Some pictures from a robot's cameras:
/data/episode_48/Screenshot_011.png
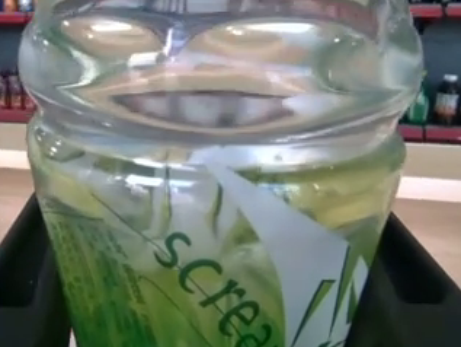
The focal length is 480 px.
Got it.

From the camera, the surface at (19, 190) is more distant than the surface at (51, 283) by 0.49 m.
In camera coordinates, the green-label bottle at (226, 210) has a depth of 0.07 m.
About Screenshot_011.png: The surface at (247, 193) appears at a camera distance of 0.07 m.
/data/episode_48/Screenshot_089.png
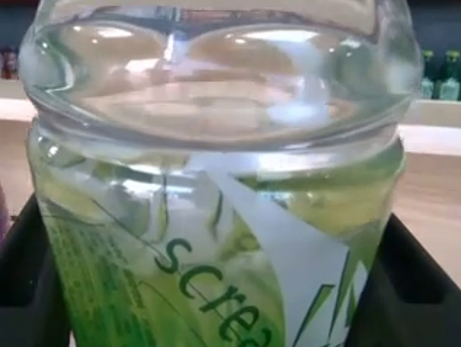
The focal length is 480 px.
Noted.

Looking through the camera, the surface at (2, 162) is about 0.53 m away.
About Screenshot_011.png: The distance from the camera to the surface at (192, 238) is 0.07 m.
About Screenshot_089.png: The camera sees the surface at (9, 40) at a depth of 1.94 m.
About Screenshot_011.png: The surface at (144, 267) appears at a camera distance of 0.07 m.
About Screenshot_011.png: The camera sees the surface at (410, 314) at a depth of 0.08 m.
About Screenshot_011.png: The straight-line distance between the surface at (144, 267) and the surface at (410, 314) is 0.05 m.
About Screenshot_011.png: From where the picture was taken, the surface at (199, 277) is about 0.07 m away.
